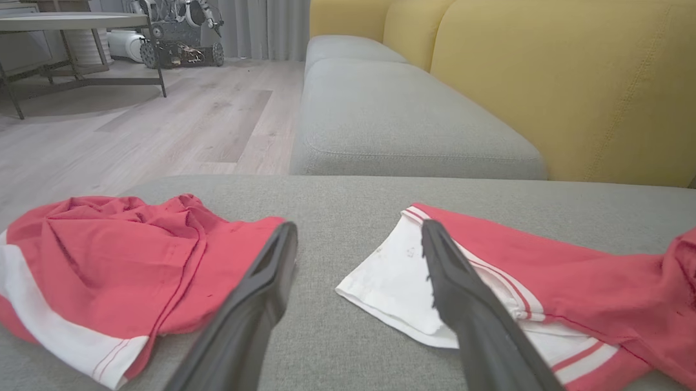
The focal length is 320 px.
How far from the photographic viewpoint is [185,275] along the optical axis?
0.244 m

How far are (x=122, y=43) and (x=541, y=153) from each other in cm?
347.8

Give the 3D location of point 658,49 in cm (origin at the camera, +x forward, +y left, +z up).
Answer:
(52.3, -55.2, 26.1)

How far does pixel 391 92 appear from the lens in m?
0.927

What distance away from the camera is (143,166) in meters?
1.218

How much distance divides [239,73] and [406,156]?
2.603 metres

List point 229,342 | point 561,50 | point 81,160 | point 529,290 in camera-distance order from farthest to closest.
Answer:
point 81,160 > point 561,50 > point 529,290 > point 229,342

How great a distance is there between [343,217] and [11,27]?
199.2cm

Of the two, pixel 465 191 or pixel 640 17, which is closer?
pixel 465 191

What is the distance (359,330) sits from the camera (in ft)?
0.752

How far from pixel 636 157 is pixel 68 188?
159.7 cm

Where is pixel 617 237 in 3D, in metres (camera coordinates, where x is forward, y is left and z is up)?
(0.337, -0.304, -0.047)

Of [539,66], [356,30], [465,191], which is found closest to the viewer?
[465,191]

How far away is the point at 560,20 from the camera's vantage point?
0.729m

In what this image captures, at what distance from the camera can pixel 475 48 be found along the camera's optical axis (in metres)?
1.118

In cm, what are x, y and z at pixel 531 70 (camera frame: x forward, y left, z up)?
(80.7, -48.0, 32.9)

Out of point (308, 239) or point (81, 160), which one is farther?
point (81, 160)

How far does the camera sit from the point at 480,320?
0.067m

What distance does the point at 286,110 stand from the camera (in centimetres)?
196.9

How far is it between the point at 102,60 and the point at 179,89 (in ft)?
3.198

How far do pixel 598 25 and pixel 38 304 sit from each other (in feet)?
3.093

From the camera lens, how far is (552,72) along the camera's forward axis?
734 millimetres
